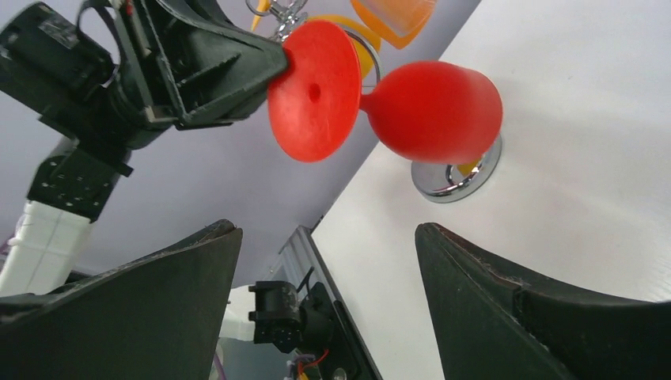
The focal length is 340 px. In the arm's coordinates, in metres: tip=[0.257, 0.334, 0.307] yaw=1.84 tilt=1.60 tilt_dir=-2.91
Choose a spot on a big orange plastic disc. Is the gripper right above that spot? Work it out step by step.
Big orange plastic disc: at (315, 91)
Where the gripper would land: (592, 365)
Error right in the image: about 0.011 m (measured in the arm's xy plane; from this camera angle, the point appears left of the landing spot)
Error up in the image: about 0.077 m
Image right, in the arm's axes = (cos(yaw), sin(yaw)) = (cos(1.84), sin(1.84)) = (-0.266, 0.964)
Image up, in the arm's axes = (-sin(yaw), cos(yaw)) = (-0.964, -0.266)
Move = error right * image right + error up * image up = 0.011 * (-0.266, 0.964) + 0.077 * (-0.964, -0.266) = (-0.077, -0.010) m
Target = tip + move = (0.257, 0.334) + (-0.077, -0.010) = (0.180, 0.324) m
Length of the move = sqrt((-0.077)^2 + (-0.010)^2) = 0.078 m
Lined up (within 0.02 m)? 0.078 >= 0.02, so no
